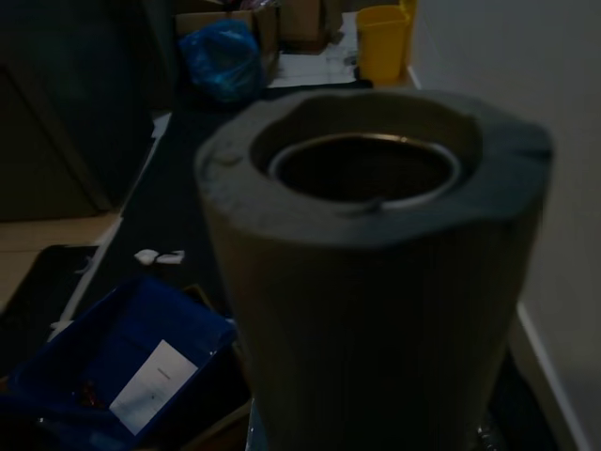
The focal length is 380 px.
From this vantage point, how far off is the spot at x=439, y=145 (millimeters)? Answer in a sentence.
The camera is separated from the spot at x=439, y=145 by 92 mm.
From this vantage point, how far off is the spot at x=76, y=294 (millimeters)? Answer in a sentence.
The camera is separated from the spot at x=76, y=294 by 1036 mm.
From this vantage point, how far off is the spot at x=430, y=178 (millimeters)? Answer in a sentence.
The camera is separated from the spot at x=430, y=178 by 92 mm.
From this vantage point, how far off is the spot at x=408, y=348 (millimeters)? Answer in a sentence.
The camera is separated from the spot at x=408, y=348 by 72 mm.
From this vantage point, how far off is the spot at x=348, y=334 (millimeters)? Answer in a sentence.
The camera is separated from the spot at x=348, y=334 by 70 mm.
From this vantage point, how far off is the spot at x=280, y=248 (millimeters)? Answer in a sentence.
The camera is separated from the spot at x=280, y=248 by 62 mm.
